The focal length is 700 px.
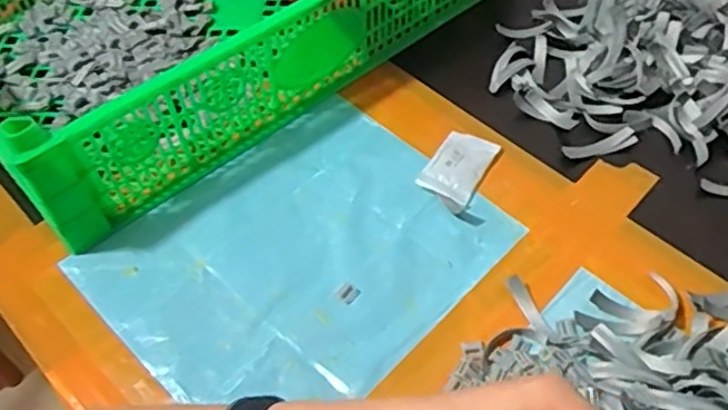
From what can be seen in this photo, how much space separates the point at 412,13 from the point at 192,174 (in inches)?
9.24

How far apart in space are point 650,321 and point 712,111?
0.612 feet

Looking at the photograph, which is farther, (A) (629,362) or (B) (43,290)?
(B) (43,290)

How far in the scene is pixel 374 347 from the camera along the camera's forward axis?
430mm

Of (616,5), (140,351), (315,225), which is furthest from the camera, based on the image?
(616,5)

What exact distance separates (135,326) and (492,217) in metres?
0.25

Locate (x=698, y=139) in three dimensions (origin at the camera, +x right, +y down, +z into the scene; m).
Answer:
(0.246, -0.048, 0.513)

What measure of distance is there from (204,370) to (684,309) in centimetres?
29.7

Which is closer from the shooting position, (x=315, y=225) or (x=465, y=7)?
(x=315, y=225)

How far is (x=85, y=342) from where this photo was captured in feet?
1.44

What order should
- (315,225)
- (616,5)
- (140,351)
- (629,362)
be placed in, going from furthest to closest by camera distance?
(616,5) > (315,225) > (140,351) > (629,362)

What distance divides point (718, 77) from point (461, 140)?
201 millimetres

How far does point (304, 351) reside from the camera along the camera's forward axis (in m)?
0.43

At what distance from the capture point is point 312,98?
57.2cm

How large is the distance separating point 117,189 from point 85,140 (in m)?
0.06

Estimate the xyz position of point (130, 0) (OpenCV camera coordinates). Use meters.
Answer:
(-0.212, -0.186, 0.634)

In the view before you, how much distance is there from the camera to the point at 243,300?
45.6cm

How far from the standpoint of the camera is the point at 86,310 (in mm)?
453

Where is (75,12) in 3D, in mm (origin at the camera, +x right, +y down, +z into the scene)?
(-259, -172, 624)

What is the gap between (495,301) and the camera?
0.45m

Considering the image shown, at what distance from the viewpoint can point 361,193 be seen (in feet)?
1.66

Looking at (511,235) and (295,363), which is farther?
(511,235)

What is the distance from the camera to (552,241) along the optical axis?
473 millimetres
